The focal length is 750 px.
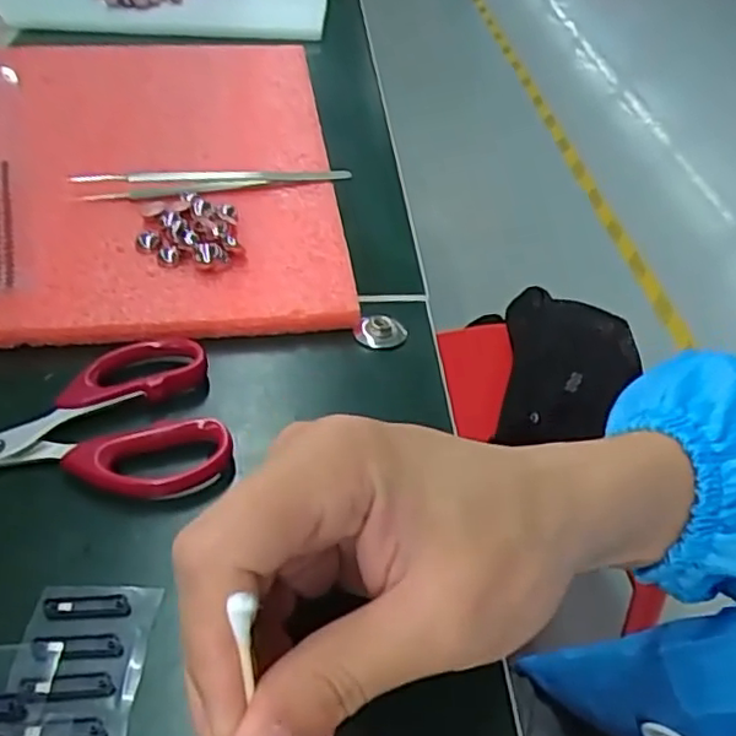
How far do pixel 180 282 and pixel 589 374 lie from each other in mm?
452

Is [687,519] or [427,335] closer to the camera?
[687,519]

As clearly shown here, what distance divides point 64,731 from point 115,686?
1.8 centimetres

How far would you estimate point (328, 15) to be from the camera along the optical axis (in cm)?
67.8

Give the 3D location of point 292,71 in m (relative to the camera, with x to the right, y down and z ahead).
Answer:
(-0.056, -0.219, 0.553)

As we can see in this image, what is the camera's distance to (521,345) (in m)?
0.717

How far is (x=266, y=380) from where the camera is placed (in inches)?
12.87

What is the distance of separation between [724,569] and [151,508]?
203 mm

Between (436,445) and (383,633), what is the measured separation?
1.97 inches

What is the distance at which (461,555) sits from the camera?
18.7 cm

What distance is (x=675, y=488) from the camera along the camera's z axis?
24.4cm

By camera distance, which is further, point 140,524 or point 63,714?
point 140,524

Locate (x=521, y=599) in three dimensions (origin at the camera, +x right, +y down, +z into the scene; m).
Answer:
(0.039, 0.059, 0.190)

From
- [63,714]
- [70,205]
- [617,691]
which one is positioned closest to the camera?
[63,714]

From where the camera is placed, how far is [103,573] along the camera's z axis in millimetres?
251

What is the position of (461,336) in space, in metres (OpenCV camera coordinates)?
(0.108, -0.036, 0.863)

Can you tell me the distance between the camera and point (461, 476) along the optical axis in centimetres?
19.5

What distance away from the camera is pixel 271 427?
1.005 feet

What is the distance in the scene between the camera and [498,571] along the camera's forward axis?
0.189 metres

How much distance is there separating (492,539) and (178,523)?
0.429 ft

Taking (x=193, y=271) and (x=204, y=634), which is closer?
(x=204, y=634)

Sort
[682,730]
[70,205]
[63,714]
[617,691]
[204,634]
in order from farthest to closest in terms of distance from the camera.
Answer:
1. [70,205]
2. [617,691]
3. [682,730]
4. [63,714]
5. [204,634]

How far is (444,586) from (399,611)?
1.3cm
